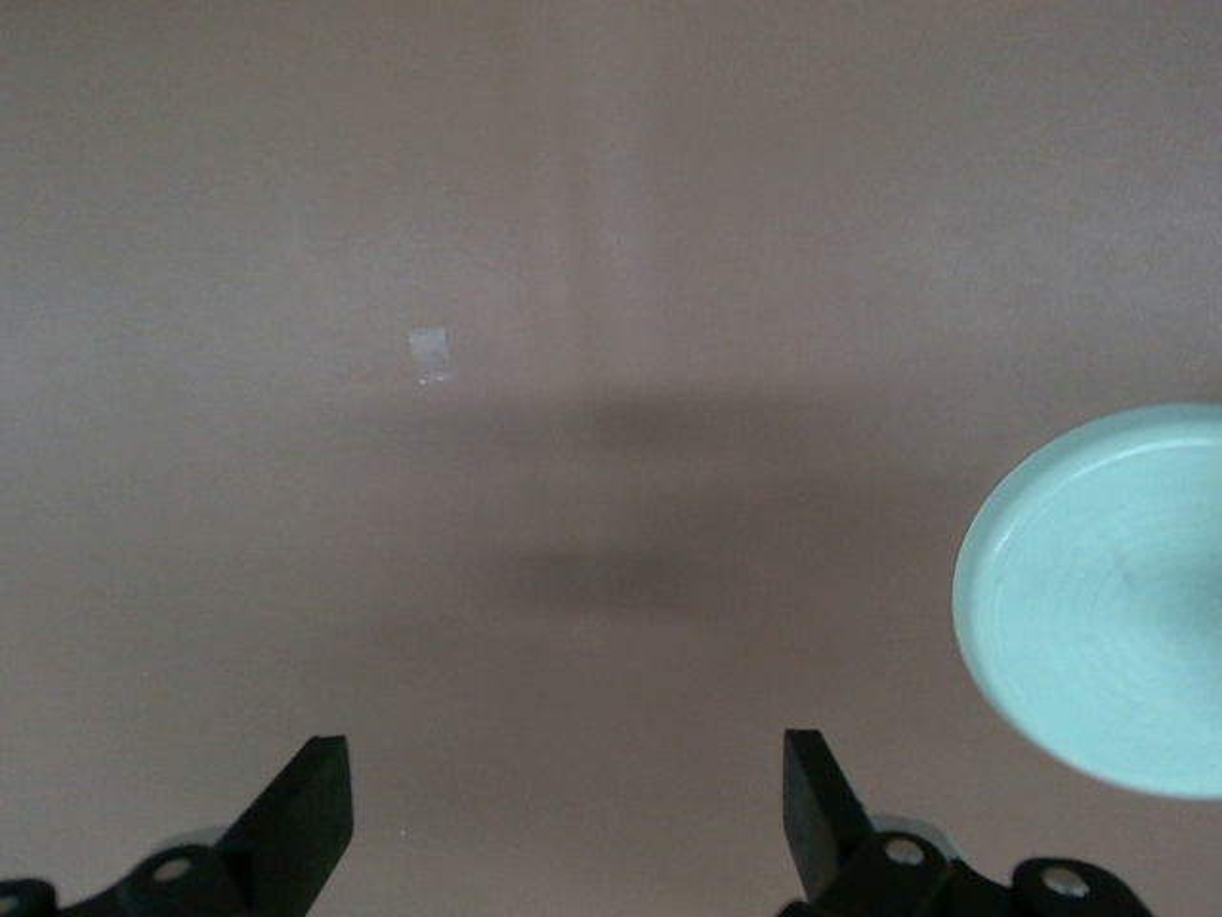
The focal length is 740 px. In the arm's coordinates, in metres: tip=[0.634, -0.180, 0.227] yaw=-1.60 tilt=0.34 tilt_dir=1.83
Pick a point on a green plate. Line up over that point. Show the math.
Green plate: pixel (1108, 595)
Spot straight below the gripper: (740, 507)
Offset right in the image ≈ 0.162 m
Offset up in the image ≈ -0.025 m
Image right, in the arm's axes = (cos(yaw), sin(yaw)) = (cos(-1.60), sin(-1.60)) = (-0.029, -1.000)
Image up, in the arm's axes = (-sin(yaw), cos(yaw)) = (1.000, -0.029)
Move = offset right · image right + offset up · image up = 0.162 · (-0.029, -1.000) + (-0.025) · (1.000, -0.029) = (-0.030, -0.161) m
New position = tip + move = (0.634, -0.180) + (-0.030, -0.161) = (0.604, -0.341) m
Length of the move = √((-0.030)² + (-0.161)²) = 0.164 m
Lined up to begin with (within 0.02 m)? 0.164 ≥ 0.02, so no
